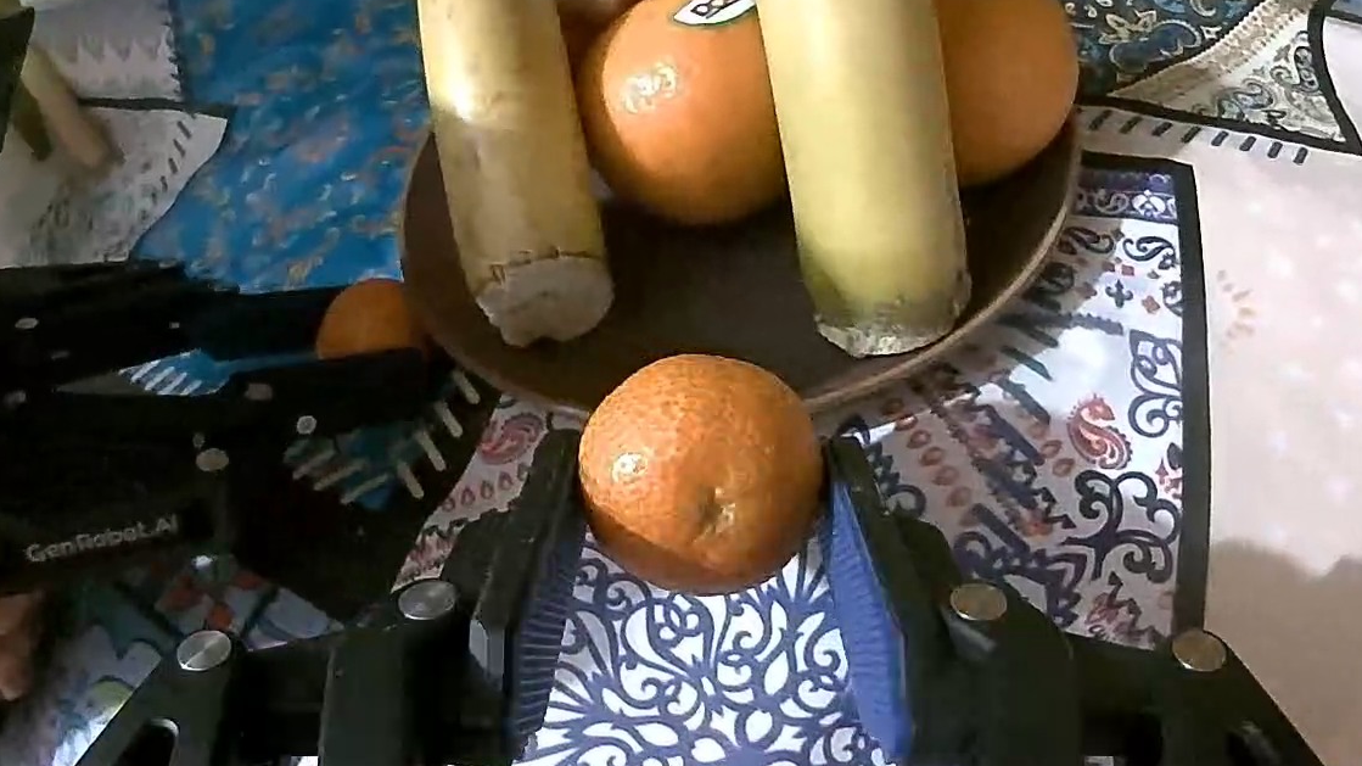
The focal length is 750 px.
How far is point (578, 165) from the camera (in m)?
0.164
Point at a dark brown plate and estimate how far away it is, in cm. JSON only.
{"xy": [691, 291], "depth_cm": 18.8}
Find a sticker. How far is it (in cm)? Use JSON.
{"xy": [712, 6], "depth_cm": 16.5}
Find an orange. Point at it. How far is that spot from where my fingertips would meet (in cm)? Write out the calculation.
Where the fingertips would meet: pixel (701, 483), depth ≈ 12.9 cm
Orange: pixel (699, 457), depth ≈ 9.8 cm
Forward = object depth - fingertip depth = 9.8 - 12.9 = -3.1 cm
Right of the fingertips ≈ -0.1 cm
Down from the fingertips ≈ -1.2 cm
Distance = √(forward² + right² + down²) = √((-3.1)² + (-0.1)² + (-1.2)²) = 3.3 cm
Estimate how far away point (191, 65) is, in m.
0.303
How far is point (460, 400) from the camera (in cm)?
19.1
